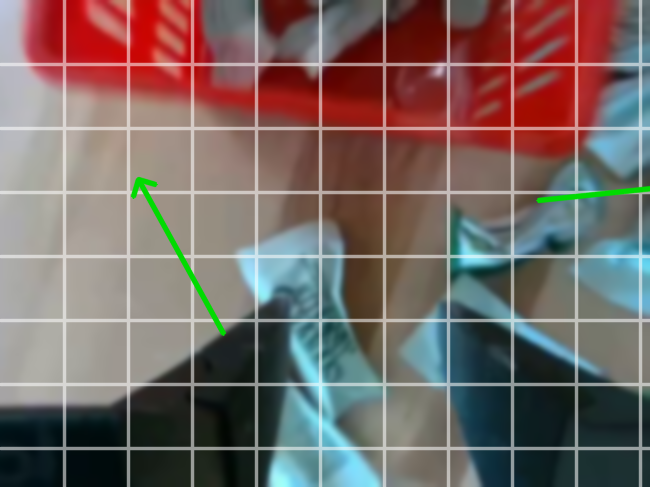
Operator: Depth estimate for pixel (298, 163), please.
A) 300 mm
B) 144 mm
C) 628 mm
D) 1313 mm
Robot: B
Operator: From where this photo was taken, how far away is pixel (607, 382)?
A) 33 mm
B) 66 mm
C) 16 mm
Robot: B
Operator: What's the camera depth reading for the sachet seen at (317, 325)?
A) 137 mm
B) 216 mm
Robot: A
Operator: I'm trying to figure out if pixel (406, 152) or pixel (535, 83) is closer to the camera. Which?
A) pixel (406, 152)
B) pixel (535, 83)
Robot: B
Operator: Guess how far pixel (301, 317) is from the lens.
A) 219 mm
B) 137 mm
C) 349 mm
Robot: B
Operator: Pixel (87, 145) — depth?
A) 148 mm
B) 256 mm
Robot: A
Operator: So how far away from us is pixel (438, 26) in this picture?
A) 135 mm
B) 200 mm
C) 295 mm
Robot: A
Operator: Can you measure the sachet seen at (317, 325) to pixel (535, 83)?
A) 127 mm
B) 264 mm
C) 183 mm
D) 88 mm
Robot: D
